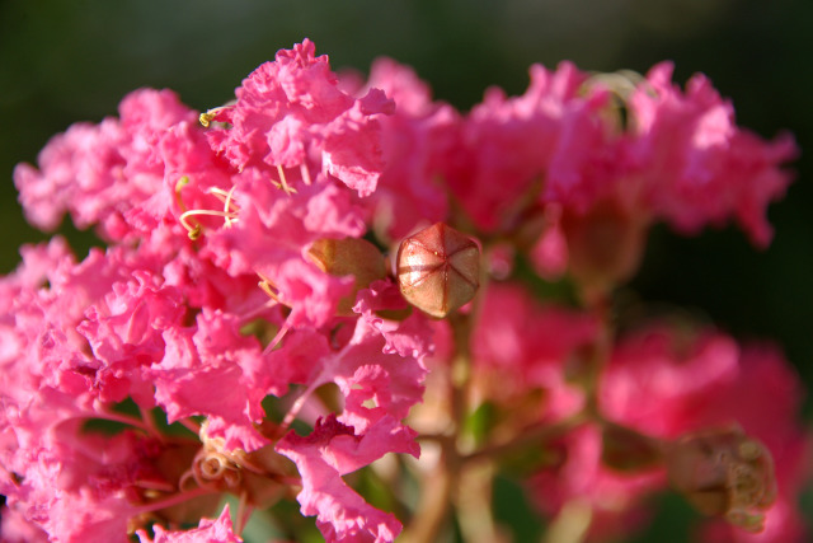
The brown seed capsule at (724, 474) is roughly 0.8 cm across.
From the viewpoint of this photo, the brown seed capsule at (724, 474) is 12.1 cm away.
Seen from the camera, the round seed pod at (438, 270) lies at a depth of 10.5 cm.
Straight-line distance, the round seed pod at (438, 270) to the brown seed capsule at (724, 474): 3.6 cm.
